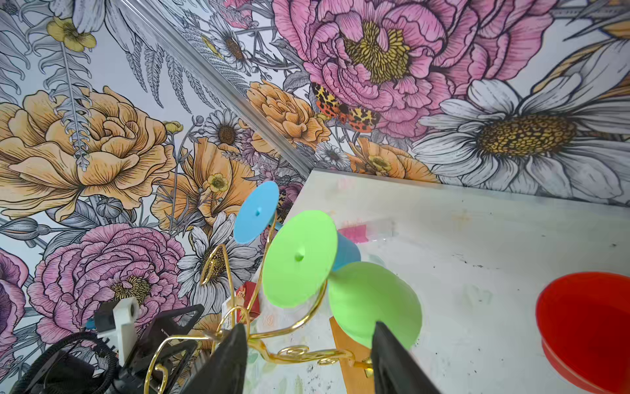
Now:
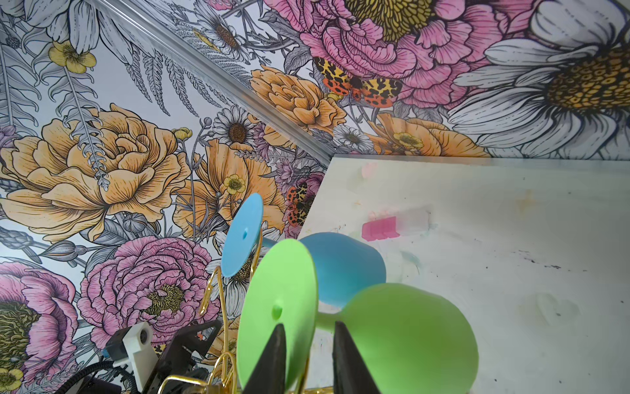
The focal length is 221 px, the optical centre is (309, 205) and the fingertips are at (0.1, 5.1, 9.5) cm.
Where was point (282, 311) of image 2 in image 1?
[303, 257]
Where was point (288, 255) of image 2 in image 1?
[312, 219]
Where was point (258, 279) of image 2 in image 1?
[282, 234]
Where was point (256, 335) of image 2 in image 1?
[280, 273]
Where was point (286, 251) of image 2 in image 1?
[310, 216]
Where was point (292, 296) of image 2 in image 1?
[314, 246]
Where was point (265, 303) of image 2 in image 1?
[288, 253]
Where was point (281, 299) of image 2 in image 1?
[303, 249]
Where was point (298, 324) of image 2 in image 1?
[320, 264]
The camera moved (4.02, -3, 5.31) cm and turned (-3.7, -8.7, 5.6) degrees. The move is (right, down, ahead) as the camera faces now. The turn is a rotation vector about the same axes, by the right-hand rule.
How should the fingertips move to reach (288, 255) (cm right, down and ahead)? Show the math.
Same point in image 1: (312, 219)
Lens distortion: small
Without the rotation = (312, 219) rotated by (3.7, 8.7, -5.6) degrees = (346, 203)
Parallax in x = 346 − 288 = 58 px
Pixels from centre = 346 − 309 = 37 px
Depth = (focal length × move right − pixels from centre × move ahead) / parallax = (221 × 4.02 − 37 × 5.31) / 58 = (888.42 − 196.47) / 58 = 691.95 / 58 = 11.9 cm
Right of the camera ≈ -1.1 cm
Down from the camera ≈ 2.5 cm
From the fingertips = (right, down, depth) − fingertips = (-1.1, 2.5, 11.9) − (0.1, 5.1, 9.5) = (-1.2, -2.6, 2.4) cm
Between the fingers? no
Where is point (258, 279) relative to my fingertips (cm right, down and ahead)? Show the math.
Same point in image 1: (282, 234)
Lens distortion: small
Without the rotation = (282, 234) rotated by (3.7, 8.7, -5.6) degrees = (318, 220)
Parallax in x = 318 − 258 = 60 px
Pixels from centre = 318 − 309 = 9 px
Depth = (focal length × move right − pixels from centre × move ahead) / parallax = (221 × 4.02 − 9 × 5.31) / 60 = (888.42 − 47.79) / 60 = 840.63 / 60 = 14.0 cm
Right of the camera ≈ -3.2 cm
Down from the camera ≈ 4.3 cm
From the fingertips = (right, down, depth) − fingertips = (-3.2, 4.3, 14.0) − (0.1, 5.1, 9.5) = (-3.3, -0.8, 4.5) cm
Between the fingers? no
